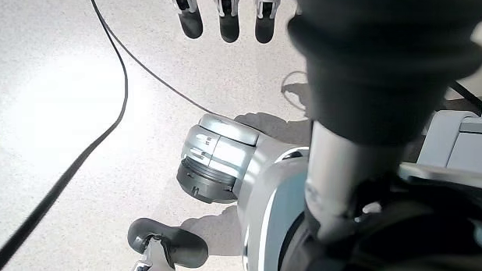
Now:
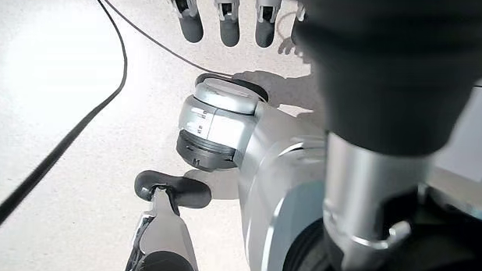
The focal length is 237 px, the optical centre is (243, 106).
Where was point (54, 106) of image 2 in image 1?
[57, 146]
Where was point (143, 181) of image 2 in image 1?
[138, 230]
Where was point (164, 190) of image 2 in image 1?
[159, 240]
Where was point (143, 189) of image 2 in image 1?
[137, 238]
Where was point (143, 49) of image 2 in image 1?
[150, 92]
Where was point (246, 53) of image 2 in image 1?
[249, 96]
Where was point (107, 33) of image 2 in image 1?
[118, 77]
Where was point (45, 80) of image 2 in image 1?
[53, 120]
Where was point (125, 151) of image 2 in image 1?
[121, 196]
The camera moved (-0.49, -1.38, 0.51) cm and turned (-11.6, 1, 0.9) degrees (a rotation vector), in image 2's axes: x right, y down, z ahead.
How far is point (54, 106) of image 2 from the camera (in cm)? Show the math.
Same point in image 1: (57, 146)
Lens distortion: small
With the camera's turn undone = (57, 146) rotated by (11.6, -1, -0.9) degrees = (53, 101)
Parallax in y = 101 - 106 = -5 px, too small to triangulate
Estimated depth ≈ 52.5 cm
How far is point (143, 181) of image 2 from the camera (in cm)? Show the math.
Same point in image 1: (138, 230)
Lens distortion: small
With the camera's turn undone = (138, 230) rotated by (11.6, -1, -0.9) degrees = (143, 176)
Parallax in y = 176 - 181 = -5 px, too small to triangulate
Estimated depth ≈ 58.9 cm
